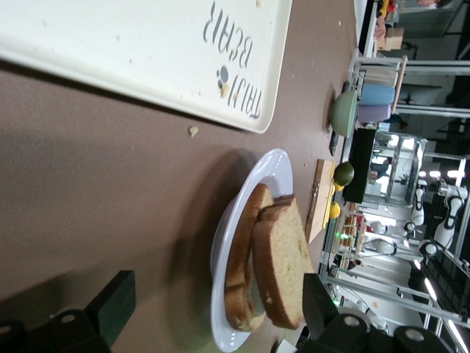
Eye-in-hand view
Left or right: where is the plate at (268, 173) relative to the jaws?
Right
What's the forward offset of the plate at (268, 173) from the fingertips along the tool axis? Roughly is fine.
15 centimeters
vertical offset of the plate at (268, 173) from the tool axis in the gripper's frame? Roughly is fine.
Up 6 centimeters
